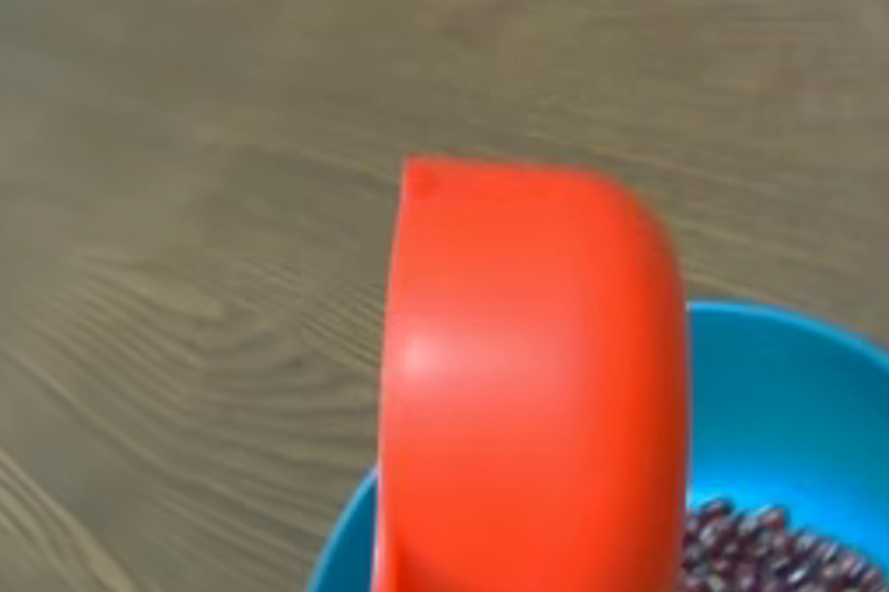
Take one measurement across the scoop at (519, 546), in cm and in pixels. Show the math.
True size ≈ 2.8 cm
Edge pixels: (376, 536), (676, 557)
Size in pixels = √((676 - 376)² + (557 - 536)²) = 301 px
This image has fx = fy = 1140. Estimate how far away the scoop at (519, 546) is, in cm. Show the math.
Distance = focal length × true size / size in pixels = 1140 × 2.8 / 301 = 10.6 cm
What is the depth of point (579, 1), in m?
0.526
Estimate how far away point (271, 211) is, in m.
0.566
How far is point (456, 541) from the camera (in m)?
0.101
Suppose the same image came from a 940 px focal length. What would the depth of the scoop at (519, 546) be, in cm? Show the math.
Distance = focal length × true size / size in pixels = 940 × 2.8 / 301 = 8.7 cm
